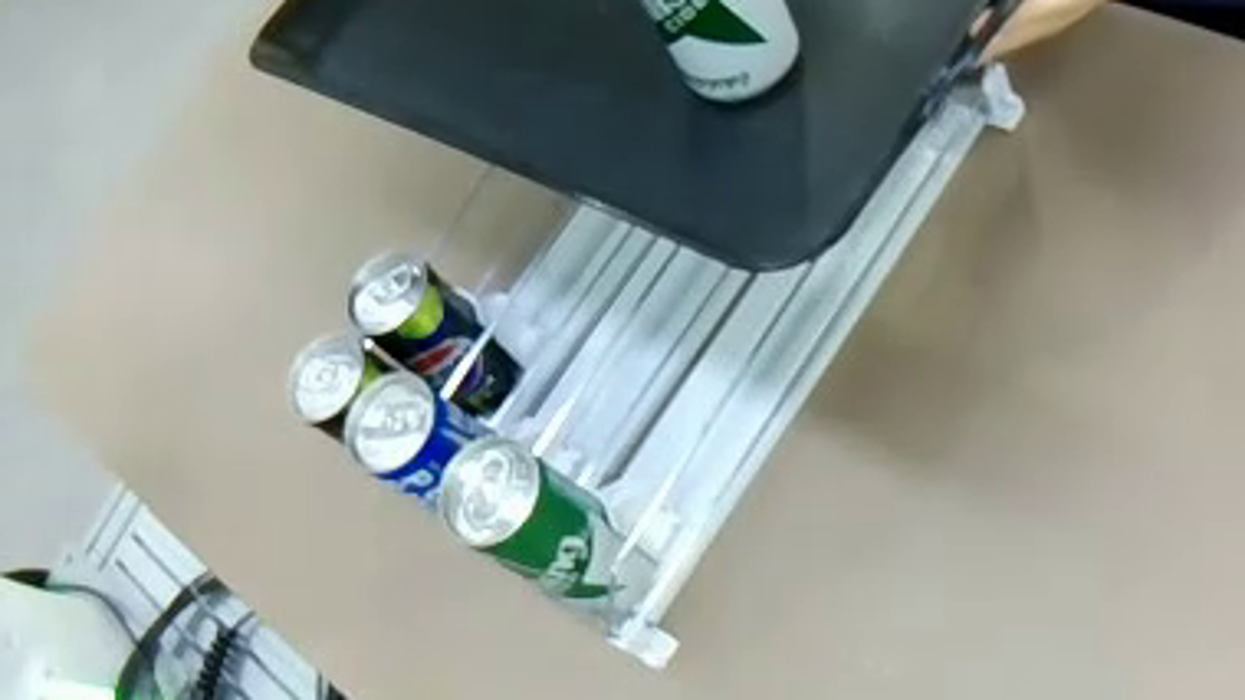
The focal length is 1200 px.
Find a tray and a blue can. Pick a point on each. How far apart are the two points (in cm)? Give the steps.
Tray: at (494, 37), depth ≈ 59.5 cm
Blue can: at (408, 432), depth ≈ 55.0 cm
Difference in the image plane ≈ 20.9 cm
Depth difference = 59.5 - 55.0 = 4.5 cm
Straight-line distance = √(difference in the image plane² + depth difference²) = √(20.9² + 4.5²) = 21.4 cm
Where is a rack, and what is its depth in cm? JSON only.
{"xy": [671, 366], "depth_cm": 67.3}
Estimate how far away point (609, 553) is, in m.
0.579
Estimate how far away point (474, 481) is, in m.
0.522
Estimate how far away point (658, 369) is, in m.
0.677
